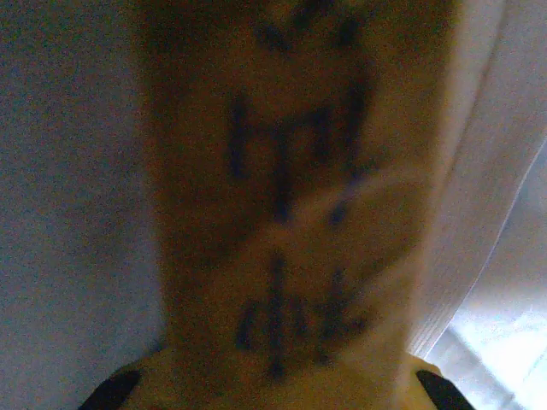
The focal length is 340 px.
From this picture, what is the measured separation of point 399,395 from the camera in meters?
0.060

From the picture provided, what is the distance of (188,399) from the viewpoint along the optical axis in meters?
0.059

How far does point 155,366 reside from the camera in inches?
2.59

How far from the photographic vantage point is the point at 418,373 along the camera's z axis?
0.063 meters

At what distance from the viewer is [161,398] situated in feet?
0.190

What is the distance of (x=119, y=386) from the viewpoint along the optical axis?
0.193 feet

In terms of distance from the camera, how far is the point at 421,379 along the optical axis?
0.061m

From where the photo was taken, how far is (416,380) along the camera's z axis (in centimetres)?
6.1
